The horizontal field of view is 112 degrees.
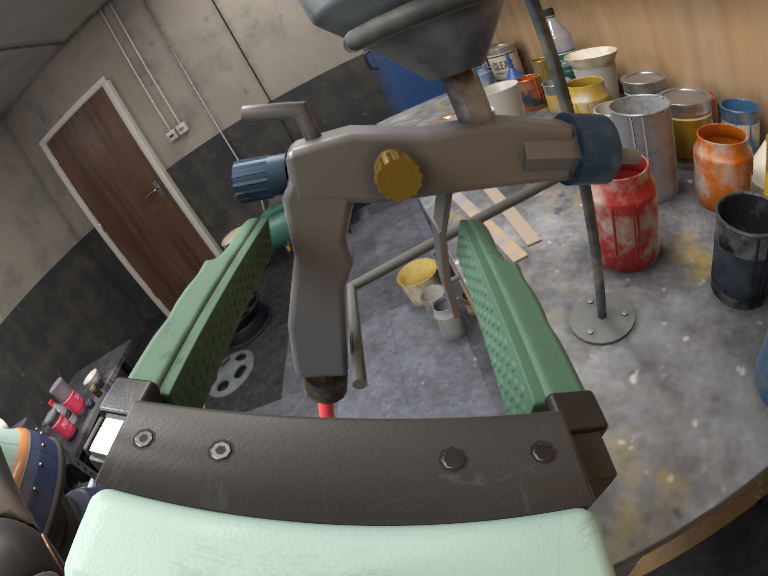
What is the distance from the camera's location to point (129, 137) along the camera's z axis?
2.435 metres

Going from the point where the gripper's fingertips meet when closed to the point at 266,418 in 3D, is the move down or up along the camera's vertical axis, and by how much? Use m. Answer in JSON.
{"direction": "down", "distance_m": 0.045}

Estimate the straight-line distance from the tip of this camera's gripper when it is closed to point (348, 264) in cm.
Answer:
1.8

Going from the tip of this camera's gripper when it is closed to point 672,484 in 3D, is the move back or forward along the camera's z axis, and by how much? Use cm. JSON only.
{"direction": "forward", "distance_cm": 3.9}

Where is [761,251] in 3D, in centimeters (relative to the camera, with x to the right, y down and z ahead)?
(32.0, -3.1, 22.2)

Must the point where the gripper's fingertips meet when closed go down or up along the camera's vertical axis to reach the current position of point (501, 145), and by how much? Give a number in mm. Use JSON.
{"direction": "up", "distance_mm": 37}

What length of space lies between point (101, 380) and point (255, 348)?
97.0 cm

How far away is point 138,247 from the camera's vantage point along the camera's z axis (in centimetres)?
294.2

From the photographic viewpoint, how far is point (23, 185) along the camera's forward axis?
231.8 centimetres

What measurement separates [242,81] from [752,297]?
9.898 feet

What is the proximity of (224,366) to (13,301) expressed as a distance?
1867 mm

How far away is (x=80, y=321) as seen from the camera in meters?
2.619

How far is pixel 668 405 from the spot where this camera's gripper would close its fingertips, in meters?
0.282

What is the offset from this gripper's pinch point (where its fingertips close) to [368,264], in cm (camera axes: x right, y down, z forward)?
(-8.5, -11.9, 220.1)

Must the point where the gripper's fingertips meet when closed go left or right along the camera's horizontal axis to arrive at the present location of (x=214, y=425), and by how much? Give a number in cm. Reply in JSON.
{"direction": "left", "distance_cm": 2.0}

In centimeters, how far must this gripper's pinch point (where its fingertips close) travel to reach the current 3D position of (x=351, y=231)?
271.1

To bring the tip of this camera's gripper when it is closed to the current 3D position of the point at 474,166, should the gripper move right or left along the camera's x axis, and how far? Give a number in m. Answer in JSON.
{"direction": "right", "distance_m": 0.047}

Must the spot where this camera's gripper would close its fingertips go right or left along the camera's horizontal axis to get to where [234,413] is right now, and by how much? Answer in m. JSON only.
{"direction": "left", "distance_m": 0.017}

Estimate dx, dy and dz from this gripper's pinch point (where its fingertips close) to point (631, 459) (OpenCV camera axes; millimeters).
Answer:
(198, 153, 71)

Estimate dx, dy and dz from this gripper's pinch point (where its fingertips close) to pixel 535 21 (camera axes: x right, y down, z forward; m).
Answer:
(0.107, -0.150, 0.034)
